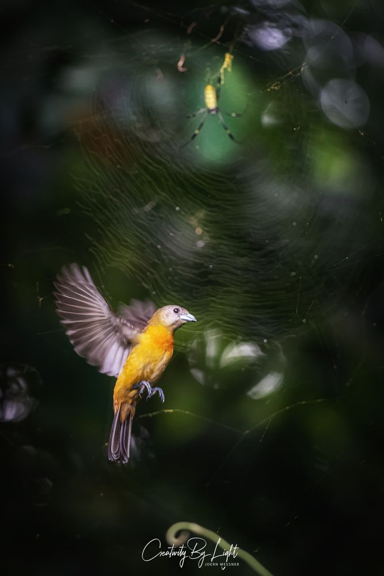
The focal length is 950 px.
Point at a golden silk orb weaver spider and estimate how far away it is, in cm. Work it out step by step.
Pixel: (212, 110)
Edge pixels: (189, 143), (219, 76)
Size in the image = sqrt((219 - 189)^2 + (143 - 76)^2) = 73 px
Physical size ≈ 6.3 cm
Depth = focal length * physical size / size in the image = 950 * 6.3 / 73 = 82.0 cm
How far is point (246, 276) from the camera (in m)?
0.84
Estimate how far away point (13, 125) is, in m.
0.80
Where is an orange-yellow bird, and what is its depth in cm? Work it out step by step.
Pixel: (118, 345)
Edge pixels: (83, 267), (128, 457)
Size in the image = sqrt((128 - 83)^2 + (457 - 267)^2) = 195 px
Physical size ≈ 16.2 cm
Depth = focal length * physical size / size in the image = 950 * 16.2 / 195 = 78.9 cm
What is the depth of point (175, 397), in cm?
82.6
